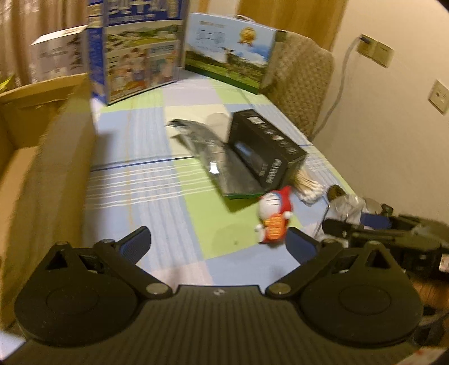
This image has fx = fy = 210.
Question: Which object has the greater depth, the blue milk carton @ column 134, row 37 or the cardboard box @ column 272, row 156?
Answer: the blue milk carton

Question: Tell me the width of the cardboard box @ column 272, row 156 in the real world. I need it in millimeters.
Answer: 74 millimeters

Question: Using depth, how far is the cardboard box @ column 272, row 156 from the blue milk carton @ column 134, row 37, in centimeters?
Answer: 38.1 centimeters

